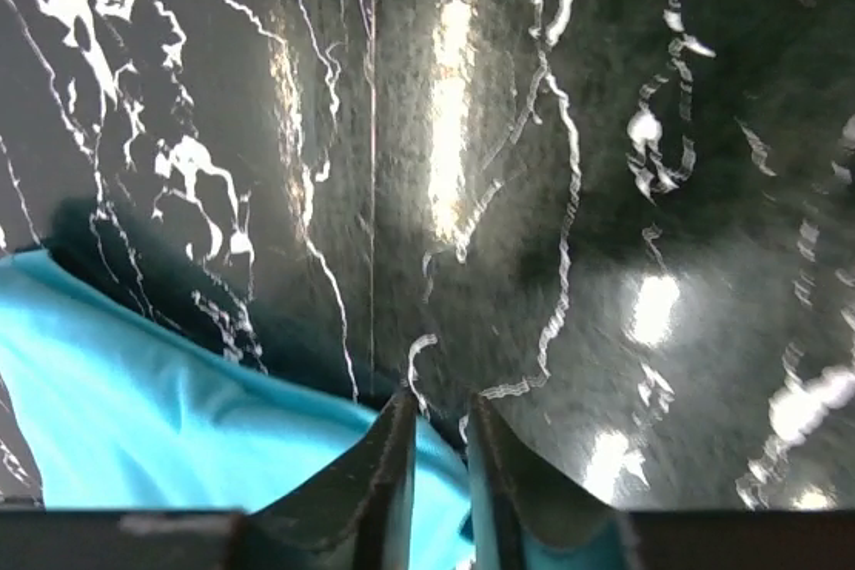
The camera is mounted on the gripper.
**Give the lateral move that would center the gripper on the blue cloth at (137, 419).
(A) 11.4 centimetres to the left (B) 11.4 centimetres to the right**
(A) 11.4 centimetres to the left

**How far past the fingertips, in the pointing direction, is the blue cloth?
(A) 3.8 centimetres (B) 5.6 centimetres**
(A) 3.8 centimetres

